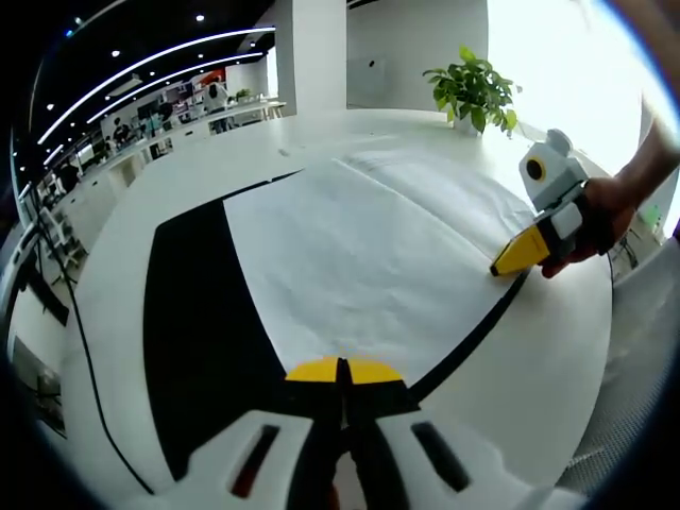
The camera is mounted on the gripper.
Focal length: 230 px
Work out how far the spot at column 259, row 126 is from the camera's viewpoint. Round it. The spot at column 259, row 126 sits about 28 inches away.
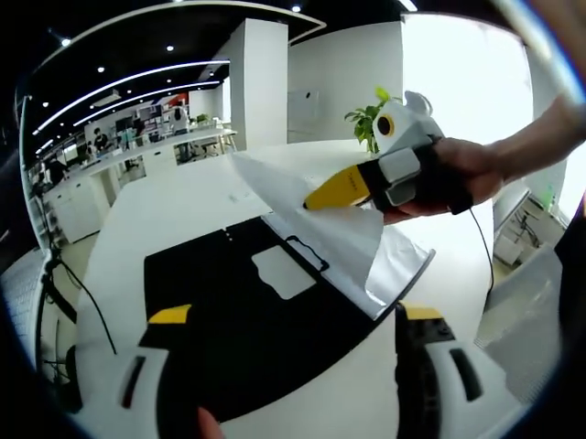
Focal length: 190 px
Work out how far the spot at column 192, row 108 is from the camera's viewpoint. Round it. The spot at column 192, row 108 sits about 213 inches away.
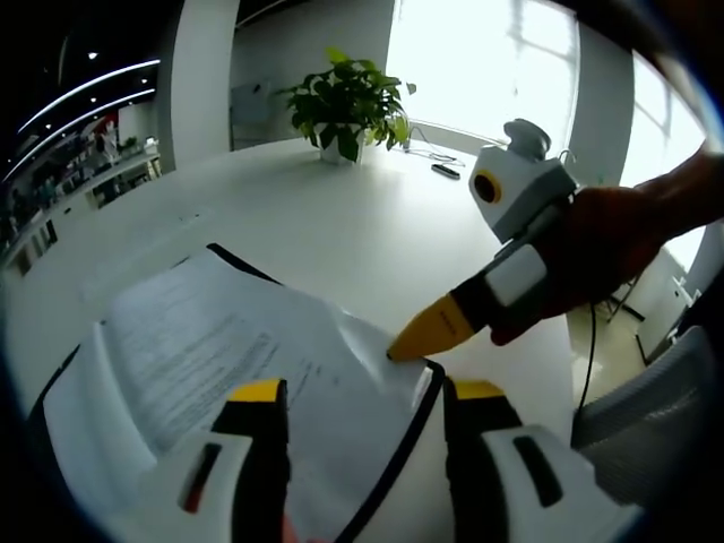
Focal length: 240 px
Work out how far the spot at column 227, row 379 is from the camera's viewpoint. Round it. The spot at column 227, row 379 sits about 5 inches away.
